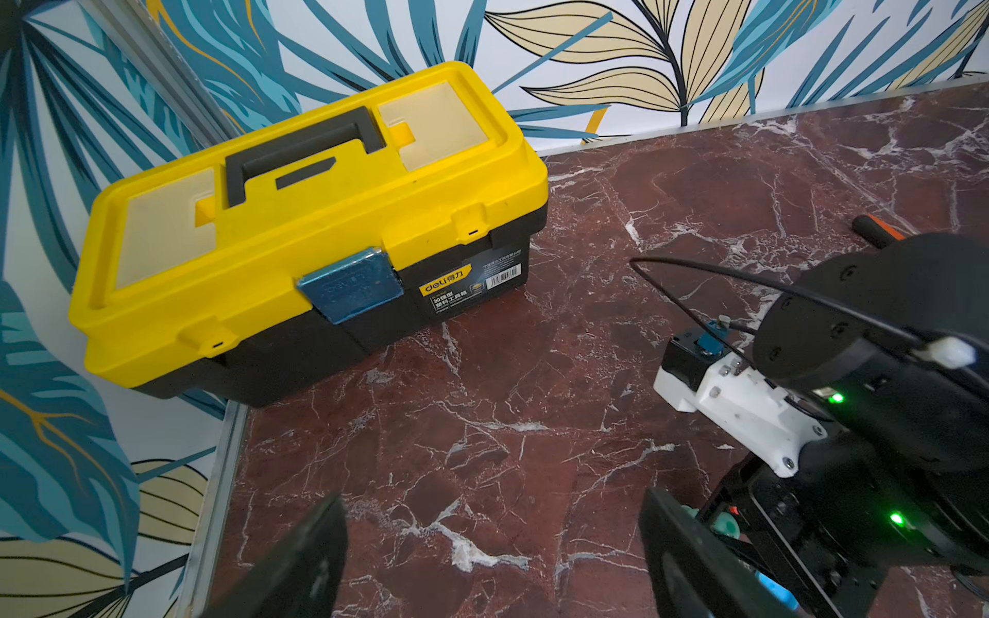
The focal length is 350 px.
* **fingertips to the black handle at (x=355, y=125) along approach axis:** 10.8 inches
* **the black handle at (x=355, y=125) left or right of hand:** left
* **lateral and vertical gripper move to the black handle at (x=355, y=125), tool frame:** 4.8 inches to the left, 3.3 inches up
